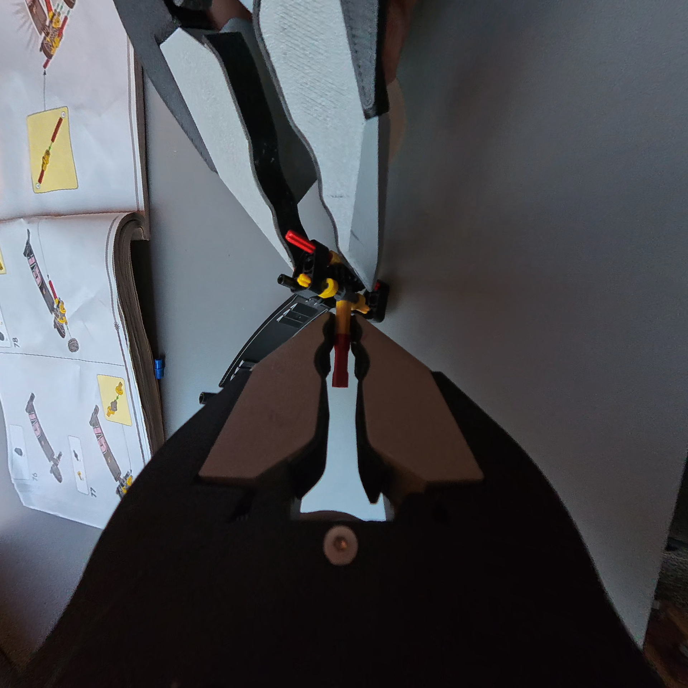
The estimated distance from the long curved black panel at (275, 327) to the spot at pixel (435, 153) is 128 millimetres.
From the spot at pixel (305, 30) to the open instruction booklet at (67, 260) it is 238 millimetres.
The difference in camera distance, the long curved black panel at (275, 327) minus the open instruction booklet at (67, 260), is -50 millimetres.
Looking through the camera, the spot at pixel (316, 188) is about 176 millimetres away.
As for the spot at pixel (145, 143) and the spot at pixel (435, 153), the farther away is the spot at pixel (145, 143).
